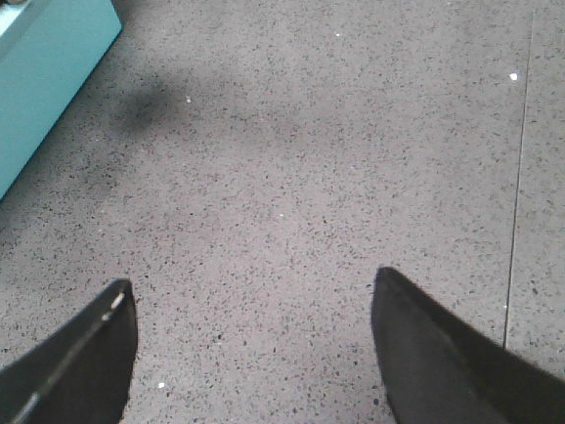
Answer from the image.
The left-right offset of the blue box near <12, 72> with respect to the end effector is 20.0 cm to the left.
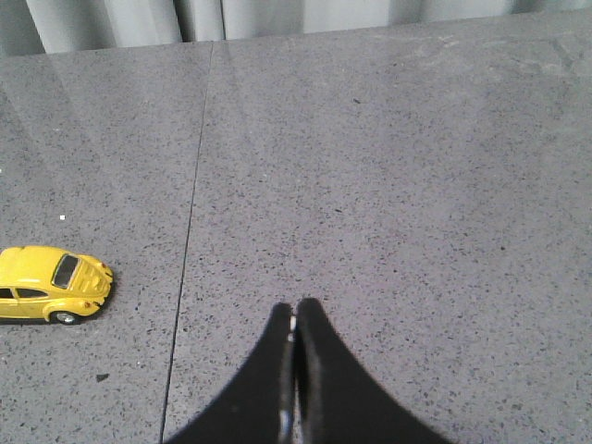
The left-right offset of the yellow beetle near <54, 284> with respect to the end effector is 15.8 cm to the left.
